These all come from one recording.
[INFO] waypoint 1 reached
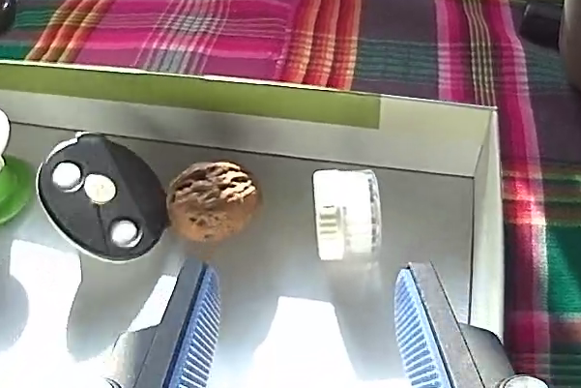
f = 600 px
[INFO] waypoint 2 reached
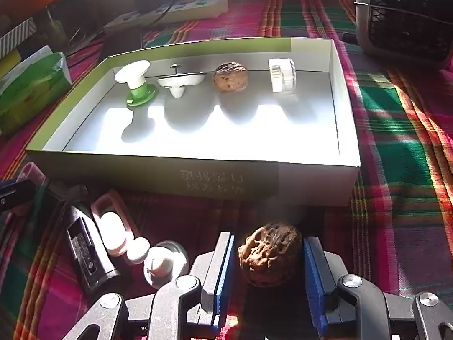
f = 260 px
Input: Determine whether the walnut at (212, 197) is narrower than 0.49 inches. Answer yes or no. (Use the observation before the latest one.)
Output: no
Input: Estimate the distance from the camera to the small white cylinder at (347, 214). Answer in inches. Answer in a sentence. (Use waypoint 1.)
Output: As far as I can tell, the small white cylinder at (347, 214) is 6.9 inches from the camera.
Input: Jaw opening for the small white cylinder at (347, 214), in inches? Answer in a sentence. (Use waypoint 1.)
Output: The small white cylinder at (347, 214) is roughly 0.8 inches across.
